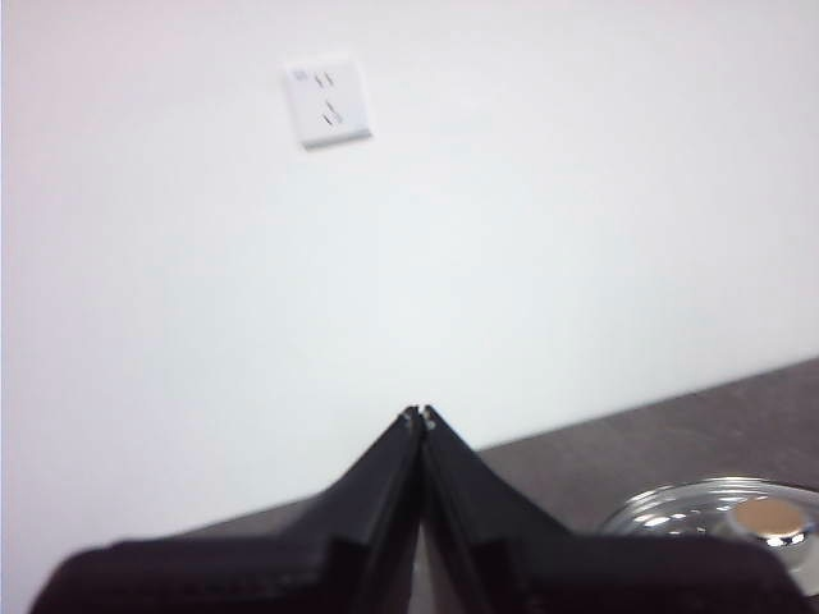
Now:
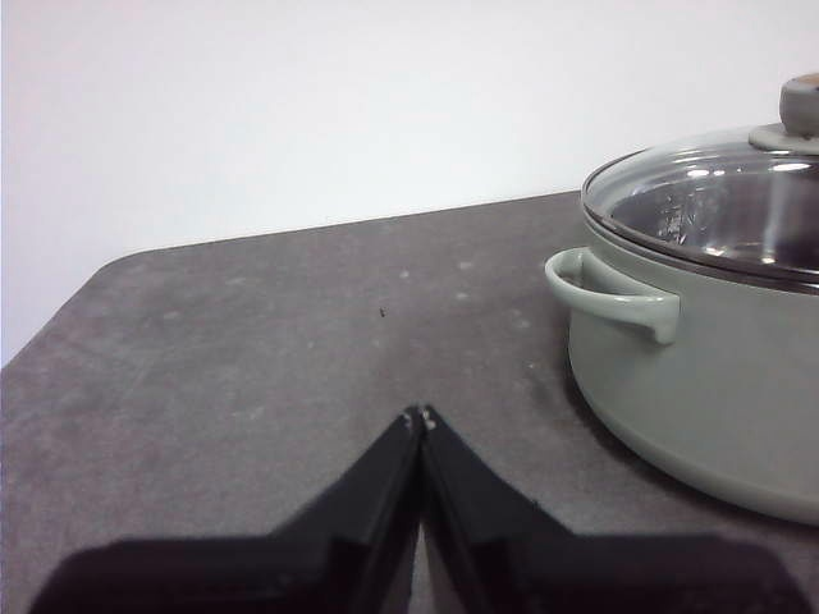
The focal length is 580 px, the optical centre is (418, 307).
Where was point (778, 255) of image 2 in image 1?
hidden
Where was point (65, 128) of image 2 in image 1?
[88, 440]
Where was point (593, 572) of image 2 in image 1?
on the gripper
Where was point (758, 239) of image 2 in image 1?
hidden
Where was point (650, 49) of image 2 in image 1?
[600, 305]
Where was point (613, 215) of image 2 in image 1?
hidden
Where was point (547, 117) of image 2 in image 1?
[520, 367]
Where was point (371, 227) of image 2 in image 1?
hidden
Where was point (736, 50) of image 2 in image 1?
[673, 296]
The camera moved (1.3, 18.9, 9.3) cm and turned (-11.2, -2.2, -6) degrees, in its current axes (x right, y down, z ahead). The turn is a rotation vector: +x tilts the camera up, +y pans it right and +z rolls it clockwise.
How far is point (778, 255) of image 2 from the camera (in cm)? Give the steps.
Match in image 1: hidden, so can't triangulate
Depth by eye ≈ 39.8 cm
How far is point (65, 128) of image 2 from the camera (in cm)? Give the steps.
Match in image 1: (88, 440)
Lens distortion: small
With the camera's turn undone = (88, 440) rotated by (11.2, 2.2, 6) degrees = (117, 291)
Shift in y = 291 - 128 = 163 px
Pixels from centre = 291 - 307 = -16 px
Depth = (focal length × move down - pixels from centre × move ahead) / shift = (580 × 18.9 - (-16) × 9.3) / 163 = (10962 - (-148.8)) / 163 = 11110.8 / 163 = 68.2 cm
